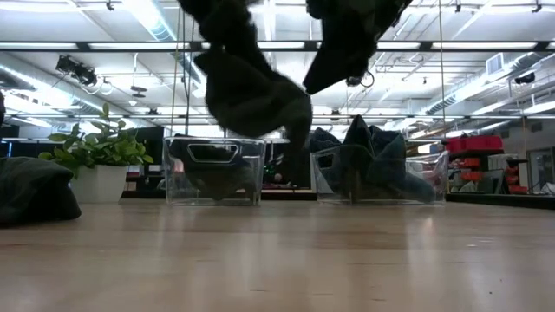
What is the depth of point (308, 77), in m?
0.358
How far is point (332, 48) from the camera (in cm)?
34.4
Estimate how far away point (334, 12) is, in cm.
37.3
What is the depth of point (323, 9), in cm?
37.7
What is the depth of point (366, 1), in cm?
27.2
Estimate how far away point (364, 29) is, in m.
0.285
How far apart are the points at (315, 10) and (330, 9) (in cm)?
2.7
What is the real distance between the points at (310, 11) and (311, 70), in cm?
10.2
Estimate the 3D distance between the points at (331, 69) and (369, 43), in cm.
6.8
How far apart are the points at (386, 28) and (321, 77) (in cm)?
10.2
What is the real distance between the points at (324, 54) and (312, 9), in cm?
8.7
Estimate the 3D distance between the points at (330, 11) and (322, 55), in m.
0.074
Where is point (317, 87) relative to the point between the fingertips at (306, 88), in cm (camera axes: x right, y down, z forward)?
1.7, -0.5, 1.0
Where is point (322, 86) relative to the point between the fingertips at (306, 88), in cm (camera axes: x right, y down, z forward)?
2.2, -0.6, 0.9
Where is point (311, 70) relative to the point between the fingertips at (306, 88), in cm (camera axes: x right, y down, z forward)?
0.4, -1.7, -2.4
